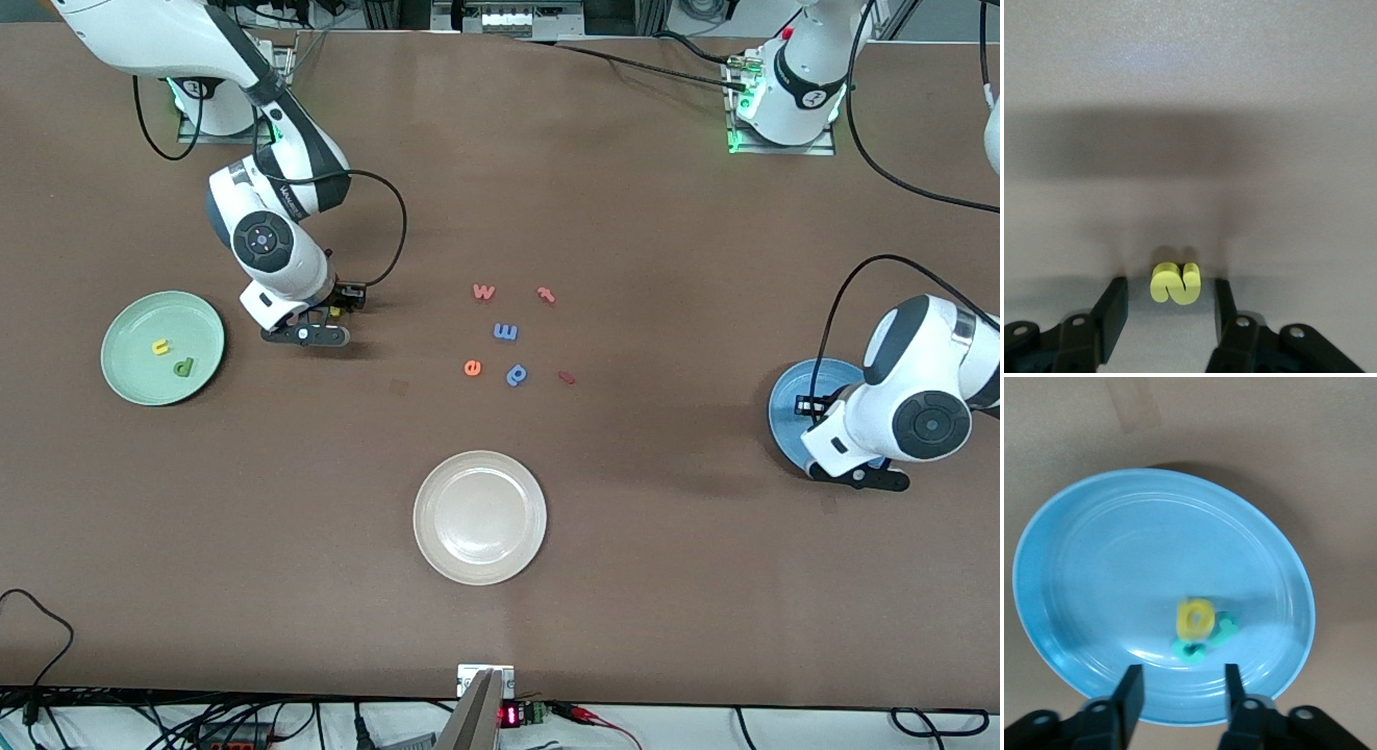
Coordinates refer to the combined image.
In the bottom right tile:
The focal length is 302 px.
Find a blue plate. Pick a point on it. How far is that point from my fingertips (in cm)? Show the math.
Where the fingertips would meet: at (1183, 680), depth ≈ 16.4 cm
Blue plate: at (1093, 572), depth ≈ 20.7 cm
Ahead = object depth − fingertip depth = 20.7 − 16.4 = 4.3 cm
Right of the fingertips ≈ -6.5 cm
Down from the fingertips ≈ -5.8 cm
Straight-line distance = √(ahead² + right² + down²) = √(4.3² + (-6.5)² + (-5.8)²) = 9.7 cm
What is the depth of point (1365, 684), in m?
0.229
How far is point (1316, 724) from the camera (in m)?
0.102
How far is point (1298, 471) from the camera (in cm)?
16.7
